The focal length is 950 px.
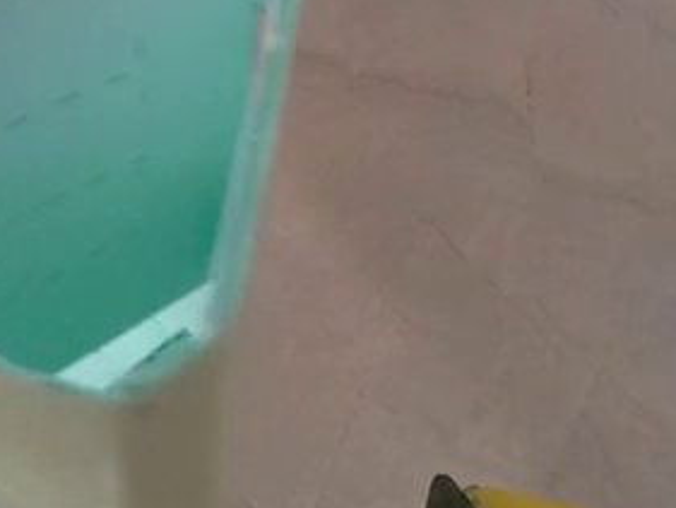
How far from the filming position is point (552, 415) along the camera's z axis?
1.048ft

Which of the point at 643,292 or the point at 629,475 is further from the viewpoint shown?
the point at 643,292

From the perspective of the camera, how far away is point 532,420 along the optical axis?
0.319 m

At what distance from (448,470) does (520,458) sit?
2.2 cm

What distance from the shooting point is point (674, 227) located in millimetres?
352

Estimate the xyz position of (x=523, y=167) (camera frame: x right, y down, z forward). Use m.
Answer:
(0.067, -0.033, 0.366)

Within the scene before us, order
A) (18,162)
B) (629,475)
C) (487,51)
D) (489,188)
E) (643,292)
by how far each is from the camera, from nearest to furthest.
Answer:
(18,162) < (629,475) < (643,292) < (489,188) < (487,51)

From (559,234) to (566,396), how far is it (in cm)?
6.0

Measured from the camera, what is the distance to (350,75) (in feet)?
1.286

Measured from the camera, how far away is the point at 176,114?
0.079 m

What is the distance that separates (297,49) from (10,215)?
33.5 cm

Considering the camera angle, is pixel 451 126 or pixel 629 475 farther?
pixel 451 126

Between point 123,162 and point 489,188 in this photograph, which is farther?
point 489,188

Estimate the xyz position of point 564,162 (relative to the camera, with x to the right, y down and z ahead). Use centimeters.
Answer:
(8.2, -3.4, 36.7)

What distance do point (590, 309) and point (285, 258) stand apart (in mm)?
105

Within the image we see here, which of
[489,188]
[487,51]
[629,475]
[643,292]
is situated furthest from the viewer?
[487,51]

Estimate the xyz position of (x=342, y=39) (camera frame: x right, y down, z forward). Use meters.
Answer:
(0.002, -0.091, 0.402)

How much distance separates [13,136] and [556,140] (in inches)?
12.64

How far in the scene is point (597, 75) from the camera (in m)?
0.386

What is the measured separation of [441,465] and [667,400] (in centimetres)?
7.4

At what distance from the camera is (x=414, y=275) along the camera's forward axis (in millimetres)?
345

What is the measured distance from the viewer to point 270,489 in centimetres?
30.8

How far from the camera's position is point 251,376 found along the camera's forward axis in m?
0.327
